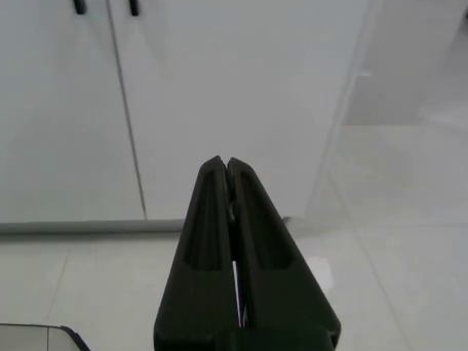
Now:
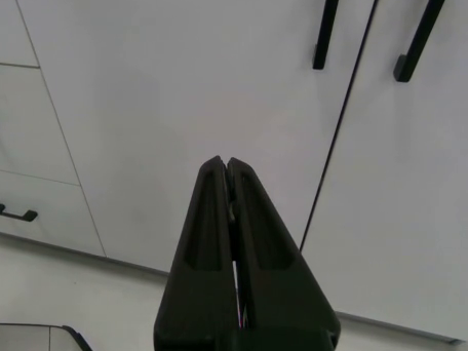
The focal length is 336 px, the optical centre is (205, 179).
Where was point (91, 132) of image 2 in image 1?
out of view
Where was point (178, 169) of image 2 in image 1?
[9, 117]
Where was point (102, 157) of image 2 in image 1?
out of view
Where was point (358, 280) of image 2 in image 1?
[177, 182]
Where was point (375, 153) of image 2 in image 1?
[134, 71]
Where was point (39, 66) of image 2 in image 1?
out of view
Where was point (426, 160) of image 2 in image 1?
[166, 70]
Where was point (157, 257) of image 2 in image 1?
[27, 208]
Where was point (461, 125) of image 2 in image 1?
[171, 40]
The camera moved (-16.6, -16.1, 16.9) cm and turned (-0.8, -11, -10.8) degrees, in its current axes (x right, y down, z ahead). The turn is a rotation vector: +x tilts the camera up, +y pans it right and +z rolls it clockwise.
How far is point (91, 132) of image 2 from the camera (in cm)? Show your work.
In image 1: out of view, so can't triangulate
Depth by eye ~ 48.8 cm
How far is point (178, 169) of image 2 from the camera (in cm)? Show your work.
In image 1: (9, 117)
Lens distortion: small
Without the rotation = (9, 117) rotated by (0.8, 11, 10.8) degrees = (101, 90)
Shift in y = 90 - 169 = -79 px
Pixels from centre = 90 - 179 = -89 px
Depth = (focal length * move down - pixels from centre * move ahead) / shift = (336 * (-16.1) - (-89) * 16.9) / (-79) = (-5409.6 - (-1504.1)) / (-79) = -3905.5 / (-79) = 49.4 cm
